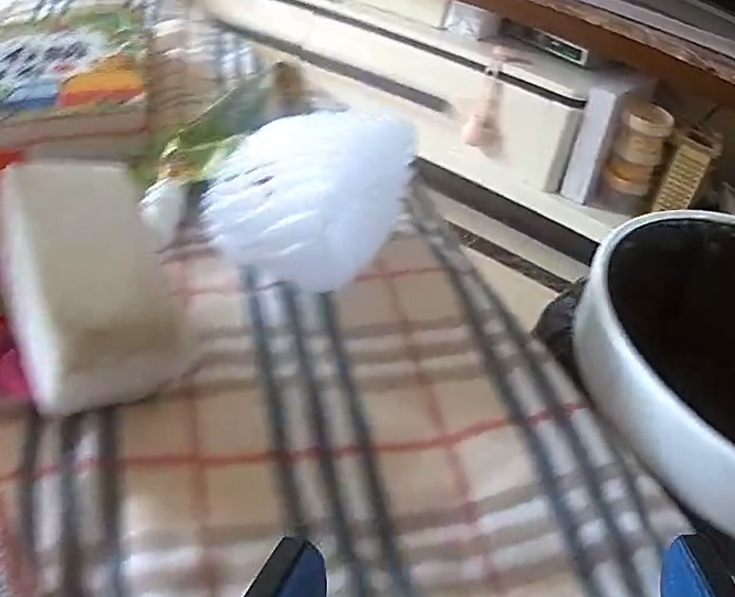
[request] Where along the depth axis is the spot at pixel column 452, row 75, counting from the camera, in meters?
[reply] 1.183
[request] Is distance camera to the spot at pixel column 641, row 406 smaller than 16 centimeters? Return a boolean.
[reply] False
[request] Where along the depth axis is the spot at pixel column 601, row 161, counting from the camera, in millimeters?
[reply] 1121
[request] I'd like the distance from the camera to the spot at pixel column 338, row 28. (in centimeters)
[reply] 128.7
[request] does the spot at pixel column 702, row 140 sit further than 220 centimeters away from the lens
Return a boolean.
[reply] False
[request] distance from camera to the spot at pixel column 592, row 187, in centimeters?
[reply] 115.3
